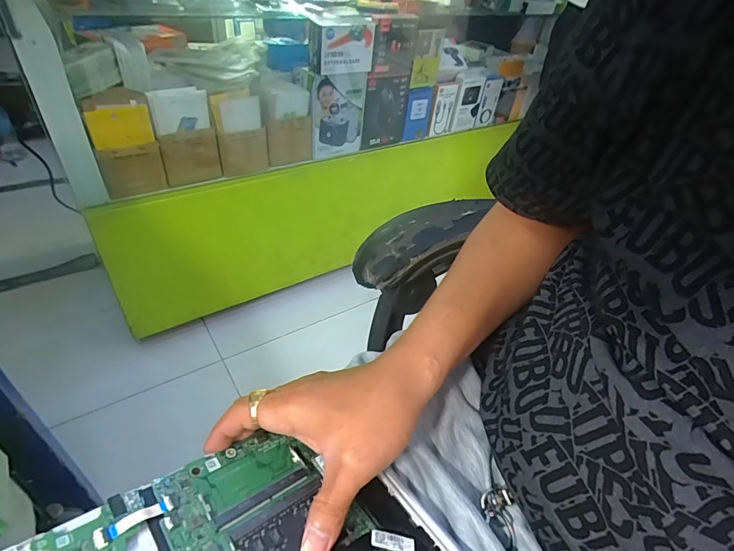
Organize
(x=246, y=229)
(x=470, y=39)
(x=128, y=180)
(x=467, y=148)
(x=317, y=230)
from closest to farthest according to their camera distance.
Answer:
(x=128, y=180) → (x=246, y=229) → (x=317, y=230) → (x=467, y=148) → (x=470, y=39)

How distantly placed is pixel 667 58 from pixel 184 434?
43.87 inches

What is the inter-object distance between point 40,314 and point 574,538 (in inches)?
58.96

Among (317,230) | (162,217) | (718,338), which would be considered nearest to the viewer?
(718,338)

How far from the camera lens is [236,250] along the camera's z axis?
113.1cm

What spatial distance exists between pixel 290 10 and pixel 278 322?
86.4 cm

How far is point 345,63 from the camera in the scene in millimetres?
1008

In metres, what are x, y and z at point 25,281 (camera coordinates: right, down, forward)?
(-1.088, 0.018, 1.305)

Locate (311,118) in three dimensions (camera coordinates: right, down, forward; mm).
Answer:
(-140, -394, 1027)

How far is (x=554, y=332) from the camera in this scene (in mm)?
314

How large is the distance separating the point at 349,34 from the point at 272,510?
101.2 cm

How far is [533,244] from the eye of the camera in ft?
1.19

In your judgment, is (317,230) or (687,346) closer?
(687,346)

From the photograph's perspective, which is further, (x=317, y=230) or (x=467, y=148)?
(x=467, y=148)

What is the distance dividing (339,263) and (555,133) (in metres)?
1.11

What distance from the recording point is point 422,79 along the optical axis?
117.3cm

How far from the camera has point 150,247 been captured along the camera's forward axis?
0.98 meters

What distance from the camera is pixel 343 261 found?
1.38 metres

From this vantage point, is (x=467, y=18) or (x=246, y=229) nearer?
(x=246, y=229)

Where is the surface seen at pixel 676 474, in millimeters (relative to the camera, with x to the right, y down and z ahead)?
(158, 101, 208)

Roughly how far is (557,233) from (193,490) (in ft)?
1.15

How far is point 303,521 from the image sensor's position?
0.27 metres

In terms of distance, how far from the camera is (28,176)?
1.88 meters
